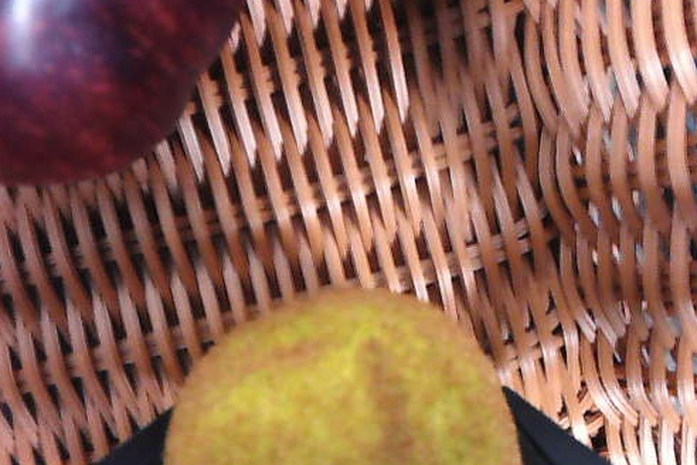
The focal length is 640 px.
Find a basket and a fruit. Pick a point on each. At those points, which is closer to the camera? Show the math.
Basket: at (544, 146), depth ≈ 12.4 cm
Fruit: at (343, 455), depth ≈ 8.4 cm
Depths: 8.4 < 12.4
Answer: fruit
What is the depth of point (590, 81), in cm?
11.0
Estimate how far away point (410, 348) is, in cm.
8.9
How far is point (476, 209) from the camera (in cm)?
13.0
